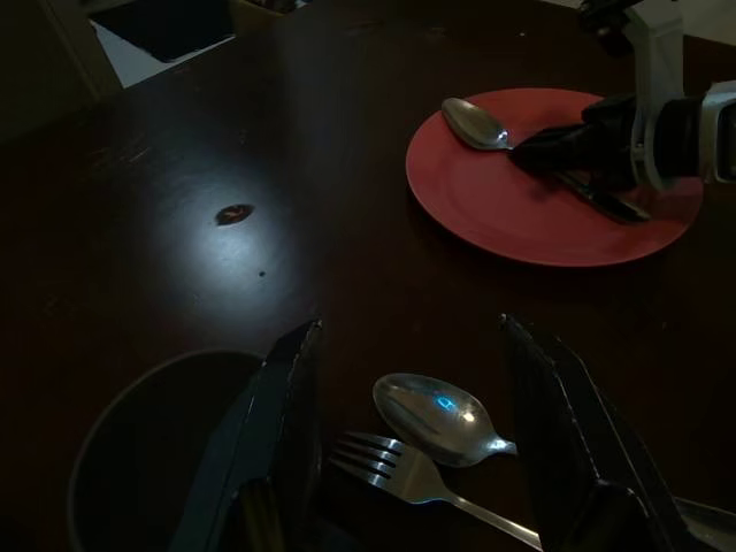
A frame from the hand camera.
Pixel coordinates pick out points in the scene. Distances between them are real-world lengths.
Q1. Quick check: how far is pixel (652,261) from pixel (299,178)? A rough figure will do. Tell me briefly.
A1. Best guess: 27 cm.

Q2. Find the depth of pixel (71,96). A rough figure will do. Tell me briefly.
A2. Maybe 84 cm.

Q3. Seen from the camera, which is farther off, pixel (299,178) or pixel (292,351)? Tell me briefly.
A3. Pixel (299,178), it's more distant.

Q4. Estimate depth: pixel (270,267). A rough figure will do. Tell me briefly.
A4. Its depth is about 33 cm.

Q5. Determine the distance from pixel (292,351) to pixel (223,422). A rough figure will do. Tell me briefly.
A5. Roughly 2 cm in a straight line.

